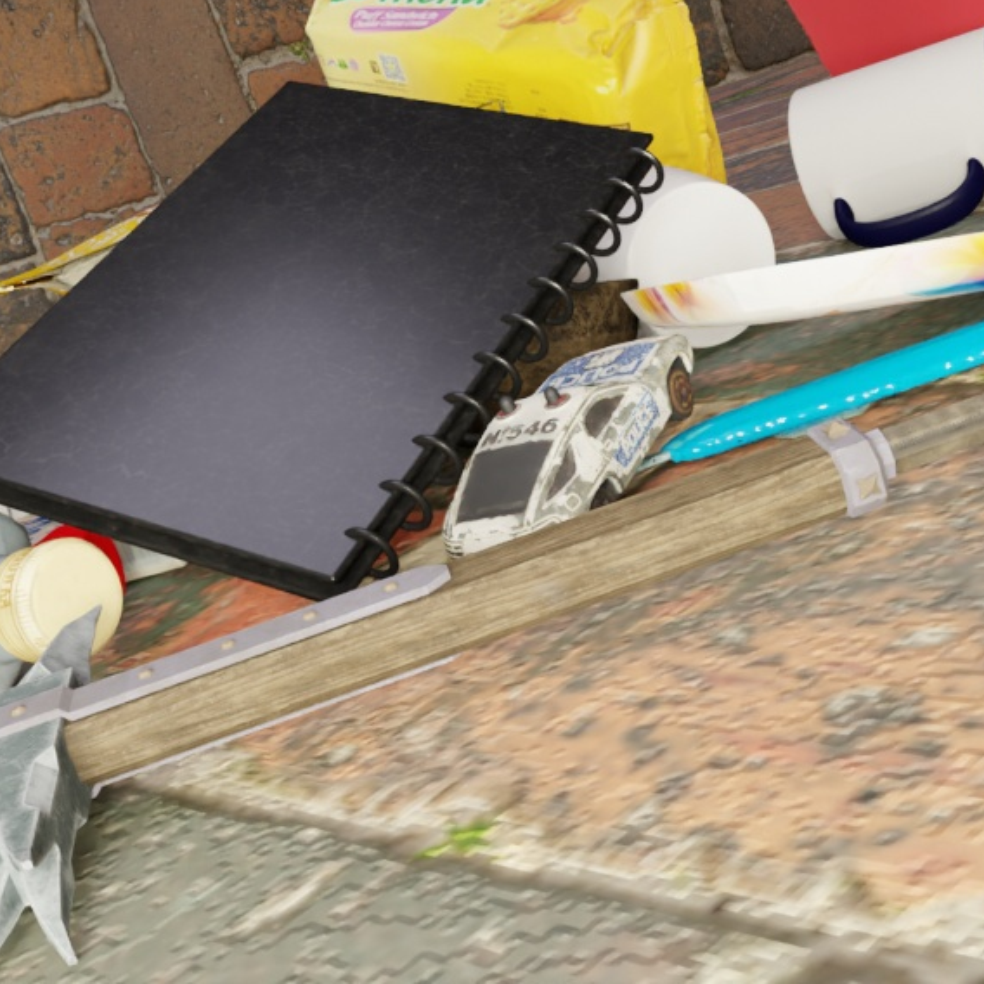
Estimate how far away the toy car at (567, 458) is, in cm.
47.1
